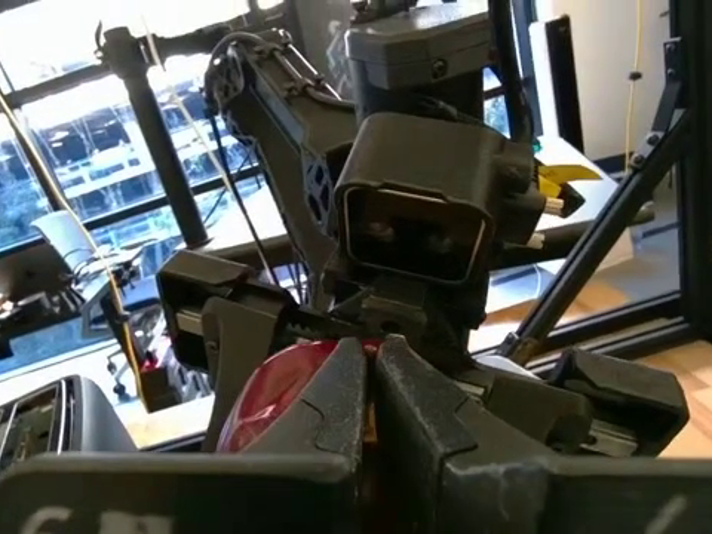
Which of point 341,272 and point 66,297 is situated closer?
point 341,272

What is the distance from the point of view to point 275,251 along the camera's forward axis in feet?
2.612

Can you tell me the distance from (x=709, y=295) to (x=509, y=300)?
215mm

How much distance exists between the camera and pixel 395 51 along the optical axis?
18.6cm

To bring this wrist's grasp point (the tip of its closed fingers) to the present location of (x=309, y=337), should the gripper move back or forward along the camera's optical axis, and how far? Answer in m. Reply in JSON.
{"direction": "forward", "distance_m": 0.060}

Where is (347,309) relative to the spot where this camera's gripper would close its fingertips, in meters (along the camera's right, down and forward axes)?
(-0.005, -0.005, 0.068)

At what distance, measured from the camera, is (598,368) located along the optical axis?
0.516 ft

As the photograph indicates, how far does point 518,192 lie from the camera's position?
0.151 meters

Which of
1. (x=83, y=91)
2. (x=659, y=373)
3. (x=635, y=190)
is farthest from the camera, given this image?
(x=83, y=91)

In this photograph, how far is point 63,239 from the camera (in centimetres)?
214.2

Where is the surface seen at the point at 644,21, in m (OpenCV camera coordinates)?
(1.507, -1.288, 2.633)

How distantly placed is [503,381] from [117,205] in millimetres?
3182

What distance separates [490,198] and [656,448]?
0.096m

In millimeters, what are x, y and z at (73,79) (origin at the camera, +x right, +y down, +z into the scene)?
(-1629, -1083, 2638)

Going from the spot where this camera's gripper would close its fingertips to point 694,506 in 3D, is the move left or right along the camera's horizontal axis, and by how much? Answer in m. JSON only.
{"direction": "right", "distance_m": 0.024}

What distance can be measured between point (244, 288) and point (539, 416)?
108 millimetres

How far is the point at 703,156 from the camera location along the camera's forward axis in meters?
0.448

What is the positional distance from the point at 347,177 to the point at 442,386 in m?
0.092

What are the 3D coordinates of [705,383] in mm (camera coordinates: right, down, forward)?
(318, 107, 460)

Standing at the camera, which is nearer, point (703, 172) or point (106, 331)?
point (703, 172)

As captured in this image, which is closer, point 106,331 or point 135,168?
point 106,331

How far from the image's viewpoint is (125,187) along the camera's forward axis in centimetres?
288.9

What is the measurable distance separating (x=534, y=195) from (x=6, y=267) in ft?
7.715

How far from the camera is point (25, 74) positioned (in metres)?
2.591

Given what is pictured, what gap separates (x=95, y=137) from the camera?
2.762 metres

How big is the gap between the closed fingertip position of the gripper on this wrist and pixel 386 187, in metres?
0.061

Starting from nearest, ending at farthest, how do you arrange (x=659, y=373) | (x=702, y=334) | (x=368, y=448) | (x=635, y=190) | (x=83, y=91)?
(x=368, y=448), (x=659, y=373), (x=635, y=190), (x=702, y=334), (x=83, y=91)
